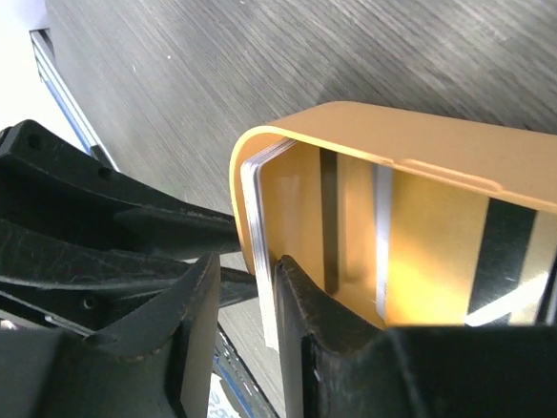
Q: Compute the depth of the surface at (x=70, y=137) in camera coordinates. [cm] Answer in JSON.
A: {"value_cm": 60.8}
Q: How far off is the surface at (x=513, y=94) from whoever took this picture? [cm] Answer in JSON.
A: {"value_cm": 11.6}
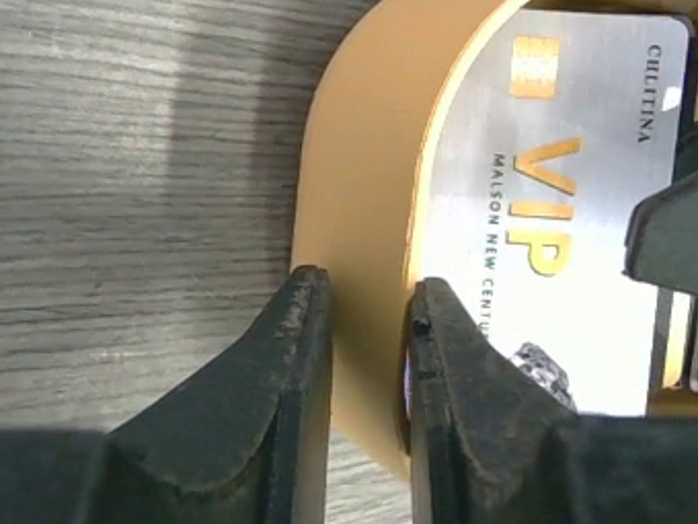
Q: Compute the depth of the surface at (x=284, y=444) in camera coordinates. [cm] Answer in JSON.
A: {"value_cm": 8.3}
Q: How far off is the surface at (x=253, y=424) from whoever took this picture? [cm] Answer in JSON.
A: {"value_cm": 8.6}
